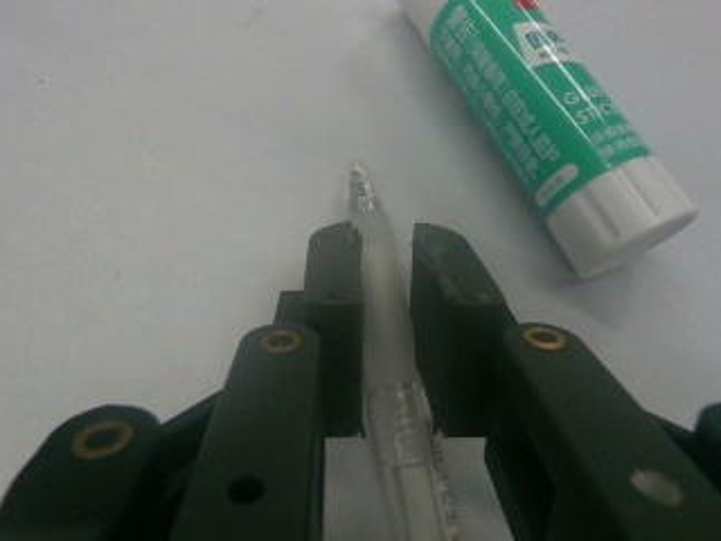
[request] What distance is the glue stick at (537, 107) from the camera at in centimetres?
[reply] 10.4
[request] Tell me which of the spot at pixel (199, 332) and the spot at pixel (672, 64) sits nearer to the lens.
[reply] spot at pixel (199, 332)
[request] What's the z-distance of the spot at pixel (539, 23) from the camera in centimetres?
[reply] 11.0
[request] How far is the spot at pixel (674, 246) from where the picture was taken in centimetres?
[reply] 11.8
